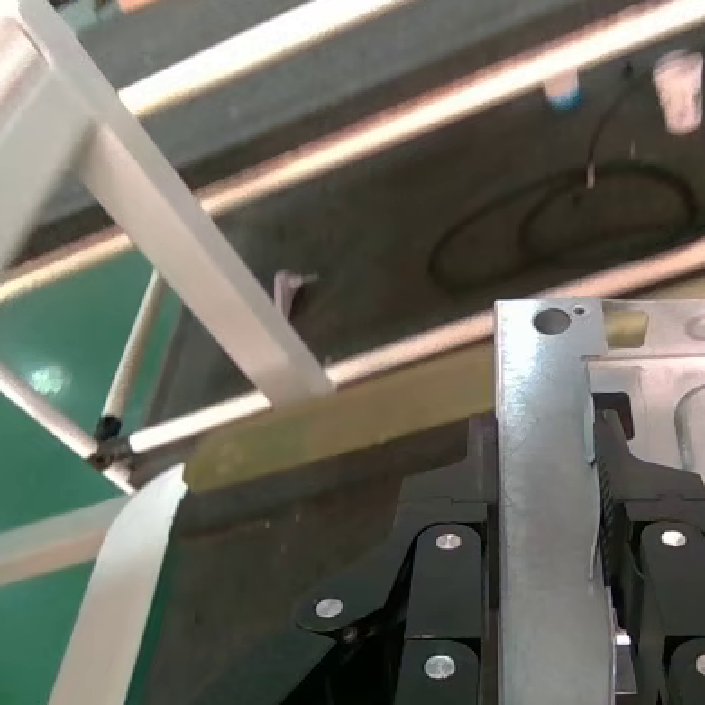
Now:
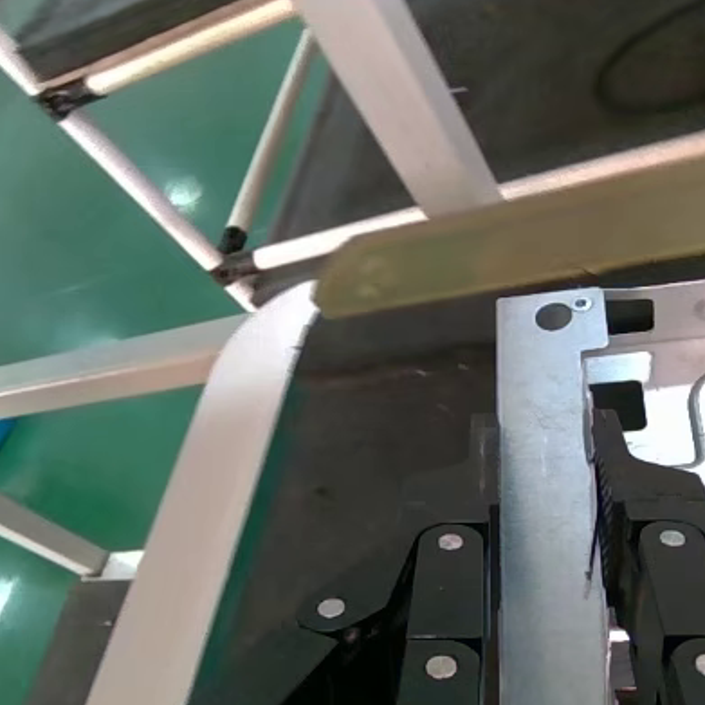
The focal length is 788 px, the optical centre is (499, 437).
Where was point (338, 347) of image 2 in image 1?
[205, 511]
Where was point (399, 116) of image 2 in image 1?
[239, 342]
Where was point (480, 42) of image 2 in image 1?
[327, 236]
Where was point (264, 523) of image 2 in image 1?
[153, 651]
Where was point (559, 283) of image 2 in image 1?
[362, 450]
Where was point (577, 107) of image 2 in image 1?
[415, 286]
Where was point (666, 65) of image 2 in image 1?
[485, 248]
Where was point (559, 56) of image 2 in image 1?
[396, 245]
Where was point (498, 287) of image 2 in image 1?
[319, 457]
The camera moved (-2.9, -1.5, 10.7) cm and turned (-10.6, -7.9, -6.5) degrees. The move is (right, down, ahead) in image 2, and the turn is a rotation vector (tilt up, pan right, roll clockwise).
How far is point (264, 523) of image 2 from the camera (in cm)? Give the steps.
In image 1: (153, 651)
Lens distortion: small
With the camera's turn undone = (153, 651) rotated by (10.6, 7.9, 6.5) degrees = (271, 463)
Parallax in y = 463 - 523 = -60 px
Pixels from centre = 463 - 437 = 26 px
Depth = (focal length * move down - pixels from centre * move ahead) / parallax = (788 * (-1.5) - 26 * 10.7) / (-60) = (-1182 - 278.2) / (-60) = -1460.2 / (-60) = 24.3 cm
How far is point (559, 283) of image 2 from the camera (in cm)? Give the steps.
In image 1: (362, 450)
Lens distortion: small
With the camera's turn undone = (362, 450) rotated by (10.6, 7.9, 6.5) degrees = (479, 294)
Parallax in x = 479 - 559 = -80 px
Pixels from centre = 479 - 499 = -20 px
Depth = (focal length * move right - pixels from centre * move ahead) / parallax = (788 * (-2.9) - (-20) * 10.7) / (-80) = (-2285.2 - (-214)) / (-80) = -2071.2 / (-80) = 25.9 cm
